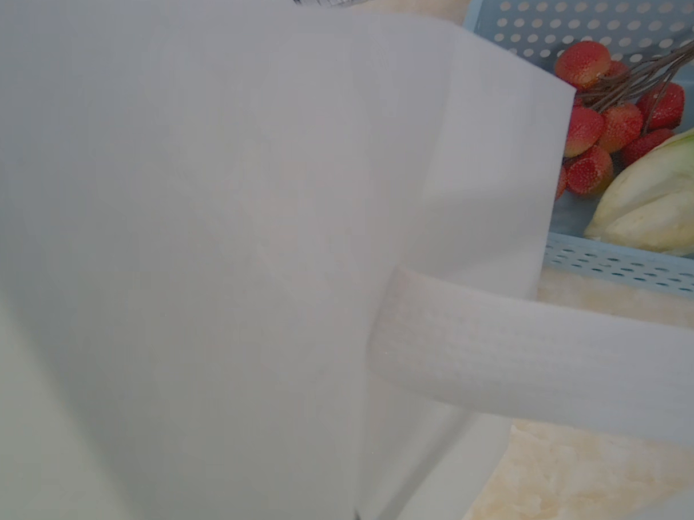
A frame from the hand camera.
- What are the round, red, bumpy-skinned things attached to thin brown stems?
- They look like lychees.
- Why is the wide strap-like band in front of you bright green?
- It's not green; it's white.
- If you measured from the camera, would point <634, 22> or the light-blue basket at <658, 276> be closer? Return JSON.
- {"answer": "light-blue basket at <658, 276>"}
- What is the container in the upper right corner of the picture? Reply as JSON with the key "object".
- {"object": "plastic basket"}
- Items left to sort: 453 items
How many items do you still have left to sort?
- I still have 453 items left to sort.
